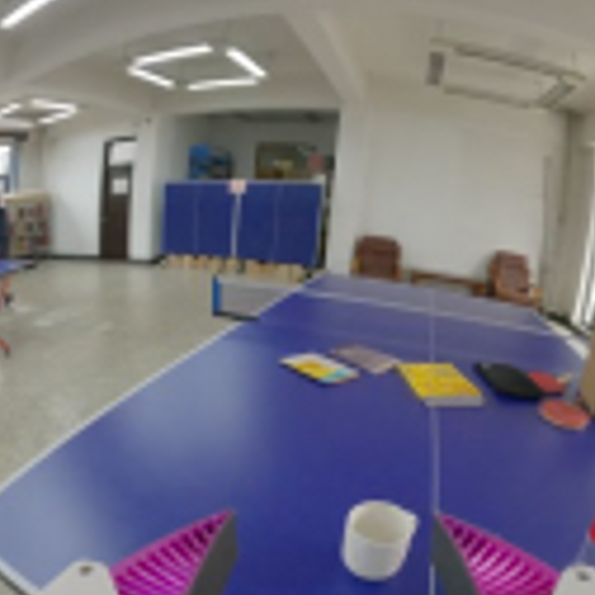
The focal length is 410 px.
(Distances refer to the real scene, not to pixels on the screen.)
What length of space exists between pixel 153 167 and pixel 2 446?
6563 millimetres

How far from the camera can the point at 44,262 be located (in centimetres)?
843.3

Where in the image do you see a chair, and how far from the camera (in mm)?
(512, 276), 5818 mm

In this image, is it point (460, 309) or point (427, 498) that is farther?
point (460, 309)

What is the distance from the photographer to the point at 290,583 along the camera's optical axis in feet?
1.504

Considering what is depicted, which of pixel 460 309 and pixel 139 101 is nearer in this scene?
pixel 460 309

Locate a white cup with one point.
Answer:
(380, 540)

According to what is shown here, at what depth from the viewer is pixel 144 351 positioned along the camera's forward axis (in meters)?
3.532

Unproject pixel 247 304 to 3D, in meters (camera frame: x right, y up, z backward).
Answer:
(-0.217, -0.026, -1.801)

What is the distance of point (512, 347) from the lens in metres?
1.637

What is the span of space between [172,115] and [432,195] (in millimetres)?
5301

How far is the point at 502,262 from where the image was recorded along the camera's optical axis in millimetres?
5885

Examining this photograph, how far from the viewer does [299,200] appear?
6729mm

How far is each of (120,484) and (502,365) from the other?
49.73 inches

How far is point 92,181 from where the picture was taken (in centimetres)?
784.6

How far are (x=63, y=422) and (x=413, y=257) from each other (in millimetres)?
5661

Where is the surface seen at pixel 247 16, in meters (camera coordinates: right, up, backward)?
(-0.671, 3.403, -4.028)

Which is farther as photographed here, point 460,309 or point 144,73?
point 144,73

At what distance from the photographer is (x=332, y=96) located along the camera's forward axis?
6.422 meters
